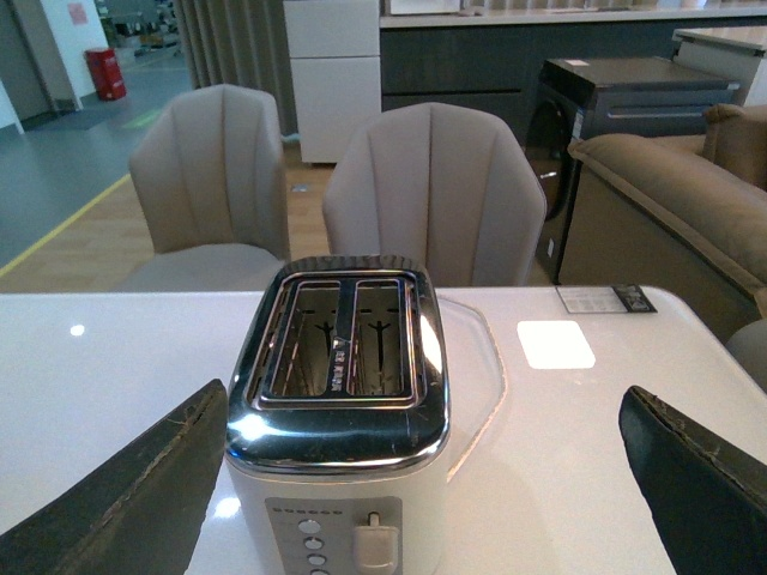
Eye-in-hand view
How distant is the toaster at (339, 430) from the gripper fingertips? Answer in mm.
203

